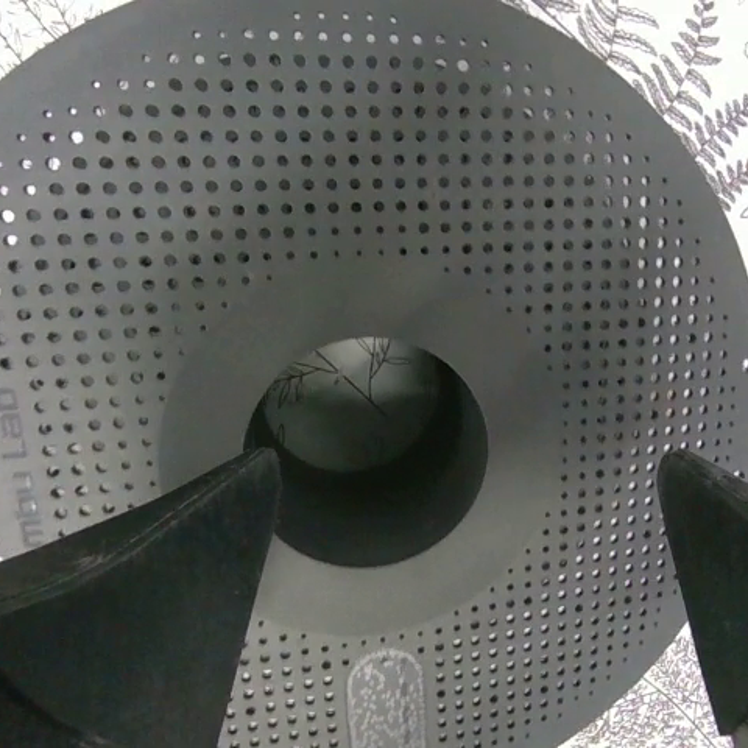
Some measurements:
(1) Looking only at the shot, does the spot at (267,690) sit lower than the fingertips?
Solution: Yes.
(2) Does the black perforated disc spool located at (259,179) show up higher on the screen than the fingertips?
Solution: Yes.
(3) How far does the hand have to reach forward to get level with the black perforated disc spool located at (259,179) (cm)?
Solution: About 3 centimetres.
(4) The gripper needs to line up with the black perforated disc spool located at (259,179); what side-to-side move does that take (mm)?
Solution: 41 millimetres left or so.
